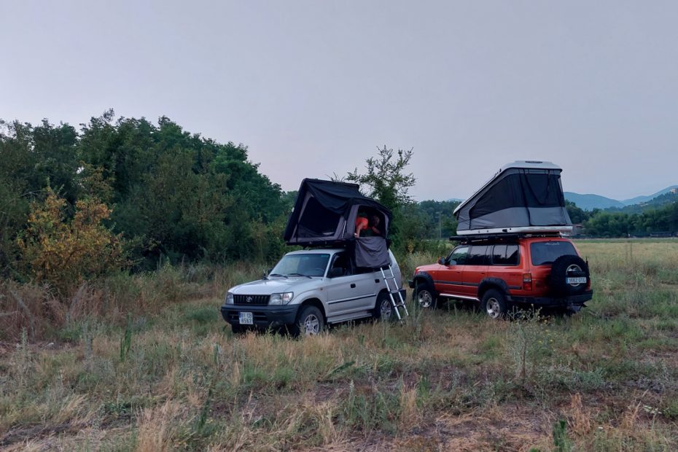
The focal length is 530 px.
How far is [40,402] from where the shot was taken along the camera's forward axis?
565 cm

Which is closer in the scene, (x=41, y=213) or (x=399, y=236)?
(x=41, y=213)

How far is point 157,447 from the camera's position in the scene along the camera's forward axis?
4.16m

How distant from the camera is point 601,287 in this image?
15.1 meters

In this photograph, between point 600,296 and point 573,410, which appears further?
point 600,296

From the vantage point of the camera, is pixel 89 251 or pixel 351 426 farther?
pixel 89 251

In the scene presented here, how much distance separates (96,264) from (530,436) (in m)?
10.5

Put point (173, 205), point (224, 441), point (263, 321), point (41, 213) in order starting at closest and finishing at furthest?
point (224, 441), point (263, 321), point (41, 213), point (173, 205)

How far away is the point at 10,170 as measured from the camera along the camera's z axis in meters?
15.4

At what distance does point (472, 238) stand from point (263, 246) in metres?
11.1

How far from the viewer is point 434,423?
5074 mm

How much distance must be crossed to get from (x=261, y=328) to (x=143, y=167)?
1381 cm

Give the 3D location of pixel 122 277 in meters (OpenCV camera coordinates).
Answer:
(-5.08, 1.20, 12.36)

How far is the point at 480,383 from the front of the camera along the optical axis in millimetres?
6121

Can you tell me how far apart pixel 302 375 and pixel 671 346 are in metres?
5.85

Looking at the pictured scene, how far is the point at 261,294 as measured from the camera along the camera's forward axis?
928cm

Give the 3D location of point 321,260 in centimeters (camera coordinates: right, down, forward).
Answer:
(-34, 69, 1052)

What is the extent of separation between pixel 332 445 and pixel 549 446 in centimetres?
180

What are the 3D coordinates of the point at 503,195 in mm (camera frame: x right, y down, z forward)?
(3530, -650, 11320)

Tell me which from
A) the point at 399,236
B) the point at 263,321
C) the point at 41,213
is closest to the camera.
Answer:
the point at 263,321

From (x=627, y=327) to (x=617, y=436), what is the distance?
575cm

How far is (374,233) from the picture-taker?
11.9m

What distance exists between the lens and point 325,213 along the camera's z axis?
11875 millimetres
